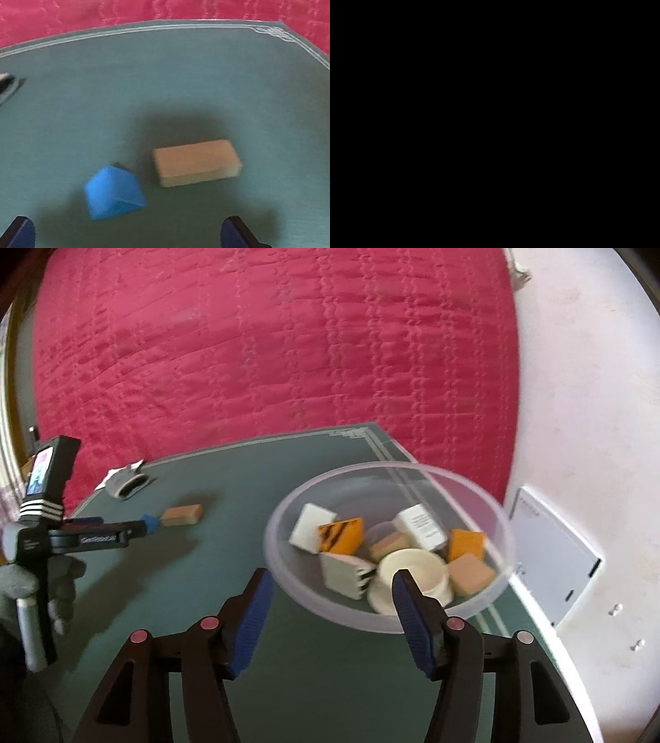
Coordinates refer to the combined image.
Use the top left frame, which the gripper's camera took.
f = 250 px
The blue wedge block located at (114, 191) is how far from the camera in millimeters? The blue wedge block located at (114, 191) sits about 155 millimeters away.
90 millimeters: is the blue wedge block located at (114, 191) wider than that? Nope
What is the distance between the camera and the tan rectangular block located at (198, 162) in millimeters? Depth: 173 millimeters.
